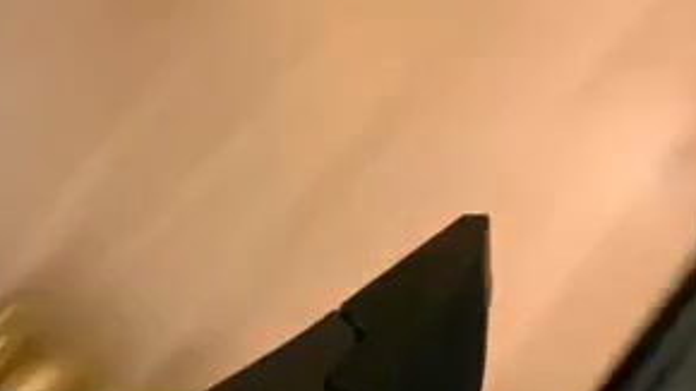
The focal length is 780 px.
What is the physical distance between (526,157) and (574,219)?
1.30 inches

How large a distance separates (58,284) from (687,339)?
225mm

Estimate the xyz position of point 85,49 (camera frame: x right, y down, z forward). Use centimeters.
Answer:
(-5.6, -3.3, 18.4)

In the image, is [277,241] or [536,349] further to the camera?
[536,349]

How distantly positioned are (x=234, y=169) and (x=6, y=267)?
53mm

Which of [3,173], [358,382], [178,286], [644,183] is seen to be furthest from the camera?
[644,183]

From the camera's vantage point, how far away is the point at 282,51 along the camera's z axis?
0.655ft

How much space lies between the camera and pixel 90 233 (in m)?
0.20

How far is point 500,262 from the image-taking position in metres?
0.25

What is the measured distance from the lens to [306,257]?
0.730ft

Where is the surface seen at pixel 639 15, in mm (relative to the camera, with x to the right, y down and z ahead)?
(94, -58, 236)

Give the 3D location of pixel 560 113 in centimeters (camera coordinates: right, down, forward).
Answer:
(6.7, -2.5, 23.8)

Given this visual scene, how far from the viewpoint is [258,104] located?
0.20 metres

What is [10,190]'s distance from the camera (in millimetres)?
190

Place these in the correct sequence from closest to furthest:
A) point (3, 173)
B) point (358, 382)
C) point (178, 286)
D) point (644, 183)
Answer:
point (358, 382) → point (3, 173) → point (178, 286) → point (644, 183)

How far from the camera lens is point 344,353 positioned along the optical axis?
0.07 m

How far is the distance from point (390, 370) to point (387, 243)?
0.17 meters

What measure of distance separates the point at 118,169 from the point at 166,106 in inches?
0.71

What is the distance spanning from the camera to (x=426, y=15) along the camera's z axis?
0.21m

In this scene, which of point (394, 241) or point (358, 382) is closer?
point (358, 382)

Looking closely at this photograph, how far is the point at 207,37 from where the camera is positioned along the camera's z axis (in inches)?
7.57

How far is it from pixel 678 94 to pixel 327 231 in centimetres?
13.1
